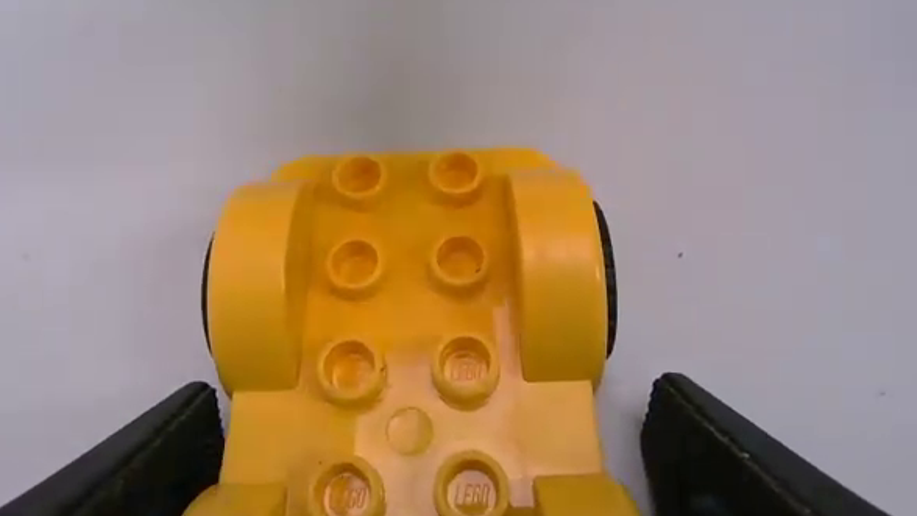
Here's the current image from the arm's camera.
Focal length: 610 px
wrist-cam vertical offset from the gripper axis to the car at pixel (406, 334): Up by 2 cm.
